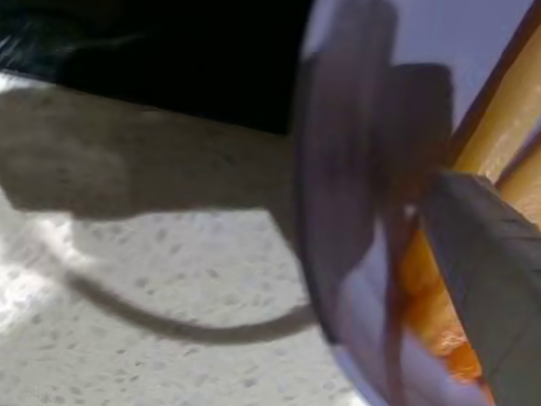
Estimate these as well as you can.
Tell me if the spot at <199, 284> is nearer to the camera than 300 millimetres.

Yes.

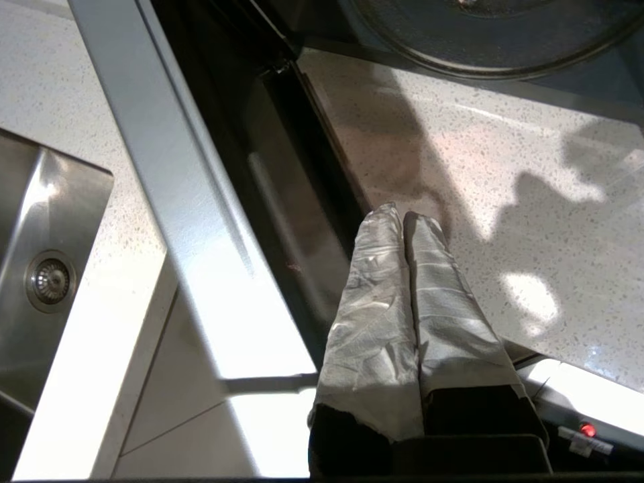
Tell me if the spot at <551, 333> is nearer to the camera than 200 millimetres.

No.

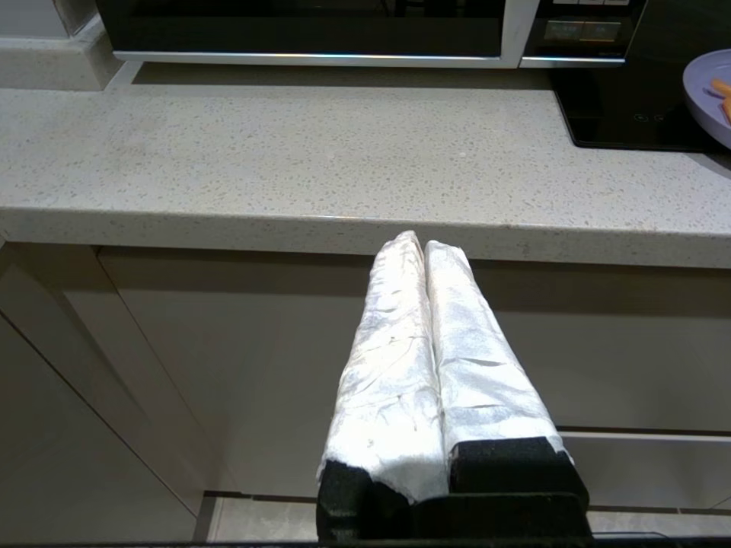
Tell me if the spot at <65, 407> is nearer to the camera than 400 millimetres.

No.

